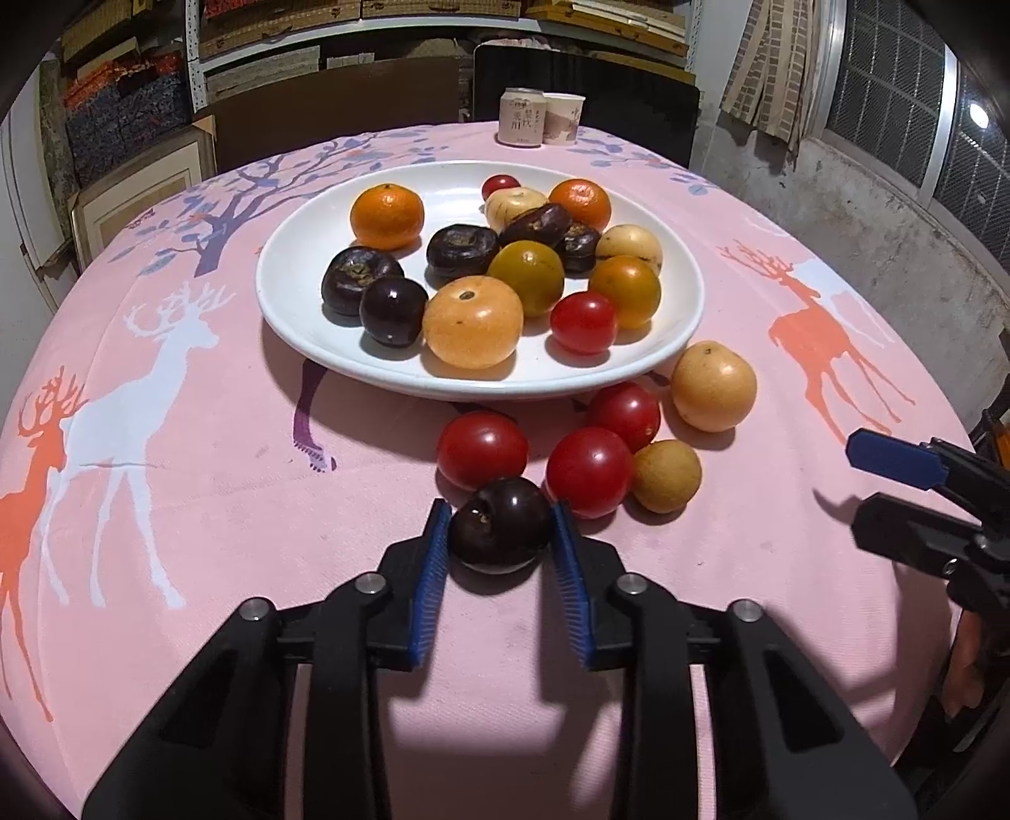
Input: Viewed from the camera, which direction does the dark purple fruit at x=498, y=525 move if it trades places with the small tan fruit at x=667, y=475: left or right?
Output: Right.
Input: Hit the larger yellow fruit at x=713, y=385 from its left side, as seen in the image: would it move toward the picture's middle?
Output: No.
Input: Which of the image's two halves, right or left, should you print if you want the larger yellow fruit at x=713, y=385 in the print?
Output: Right.
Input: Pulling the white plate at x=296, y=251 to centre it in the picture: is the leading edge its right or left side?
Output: Right.
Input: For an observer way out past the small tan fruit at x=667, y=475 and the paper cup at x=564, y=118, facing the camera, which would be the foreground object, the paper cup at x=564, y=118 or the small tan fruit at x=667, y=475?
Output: The paper cup.
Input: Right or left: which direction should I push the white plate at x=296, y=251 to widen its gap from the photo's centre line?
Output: Left.
